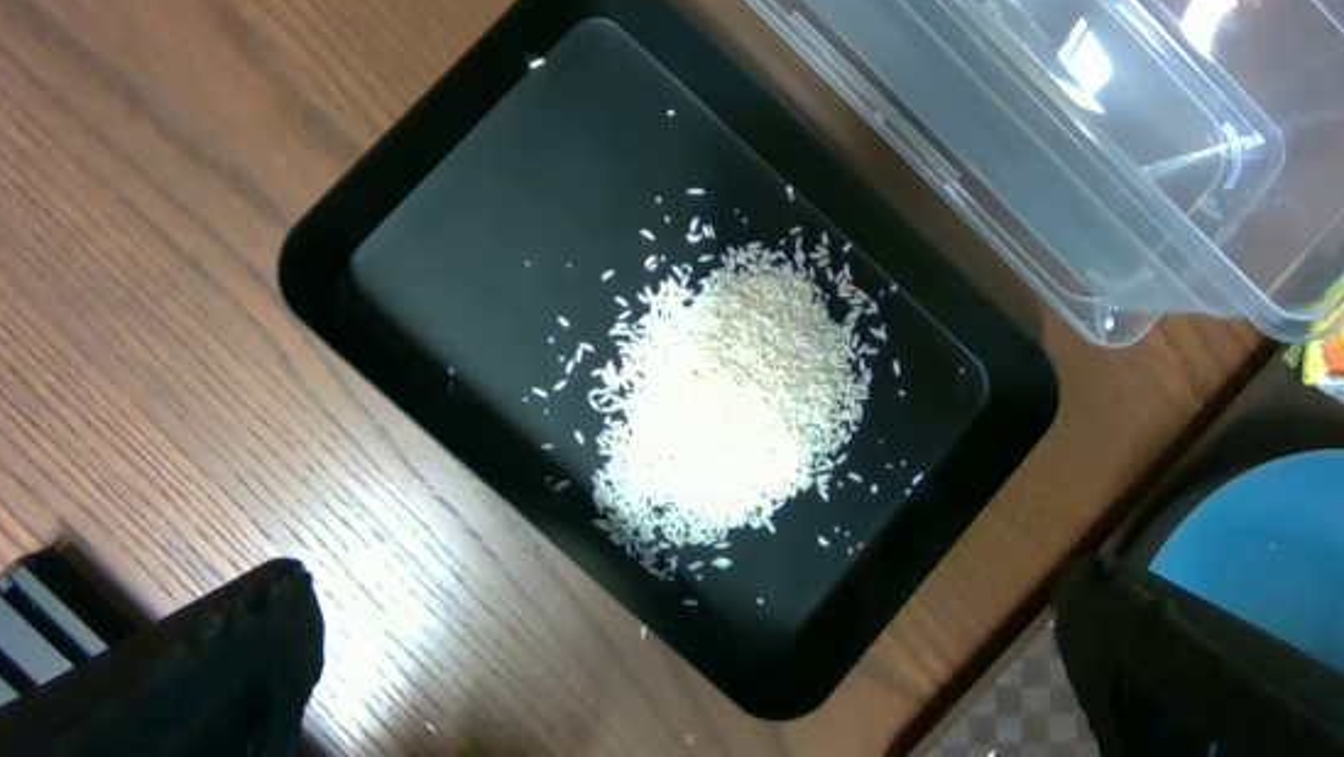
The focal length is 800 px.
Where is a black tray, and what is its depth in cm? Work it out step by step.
Pixel: (593, 116)
Endpoints: (421, 100), (931, 570)
Apparent size = sqrt((931 - 421)^2 + (570 - 100)^2) = 694 px
Actual size ≈ 28.8 cm
Depth = focal length * actual size / apparent size = 800 * 28.8 / 694 = 33.2 cm
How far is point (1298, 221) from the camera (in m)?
0.319
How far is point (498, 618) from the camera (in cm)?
33.6
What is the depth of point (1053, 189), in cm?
31.0
